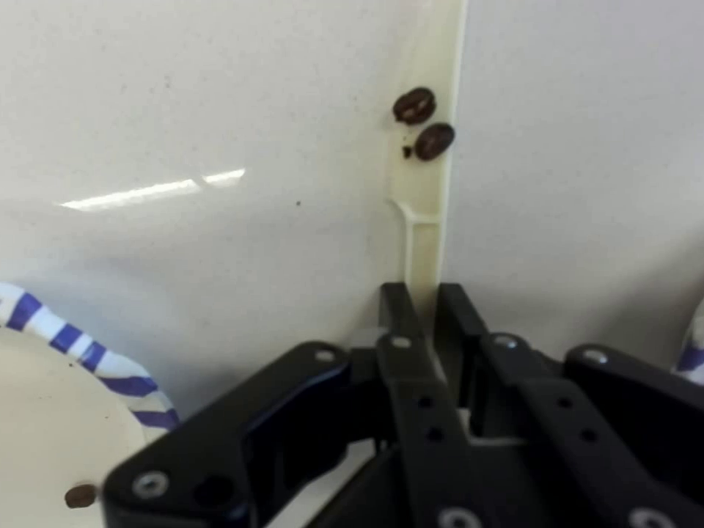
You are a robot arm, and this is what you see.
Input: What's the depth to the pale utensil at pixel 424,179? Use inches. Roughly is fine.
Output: 6 inches
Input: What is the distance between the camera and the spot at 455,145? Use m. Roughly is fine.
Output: 0.16 metres
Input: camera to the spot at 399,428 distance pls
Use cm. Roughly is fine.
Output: 9 centimetres
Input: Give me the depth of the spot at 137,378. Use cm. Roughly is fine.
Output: 13 centimetres
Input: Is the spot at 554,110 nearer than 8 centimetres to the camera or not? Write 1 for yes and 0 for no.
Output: 0
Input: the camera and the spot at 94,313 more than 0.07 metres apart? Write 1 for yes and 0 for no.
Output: 1
